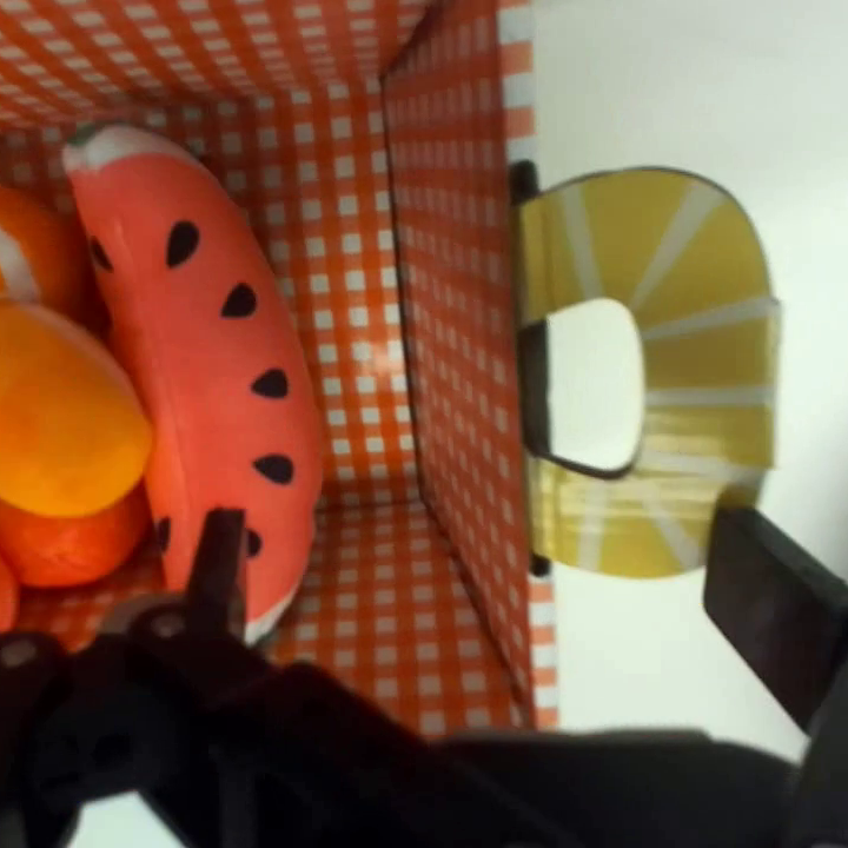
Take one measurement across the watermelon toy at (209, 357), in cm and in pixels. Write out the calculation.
Physical span ≈ 12.5 cm
Edges: (155, 134), (274, 626)
Span in pixels = √((274 - 155)² + (626 - 134)²) = 506 px
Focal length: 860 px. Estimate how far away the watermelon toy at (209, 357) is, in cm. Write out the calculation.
Depth = focal length · physical span / span in pixels = 860 · 12.5 / 506 = 21.2 cm
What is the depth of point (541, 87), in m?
0.239
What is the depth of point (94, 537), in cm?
23.7
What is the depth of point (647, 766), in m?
0.091
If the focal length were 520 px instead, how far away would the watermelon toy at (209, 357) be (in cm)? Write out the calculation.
Depth = focal length · physical span / span in pixels = 520 · 12.5 / 506 = 12.8 cm
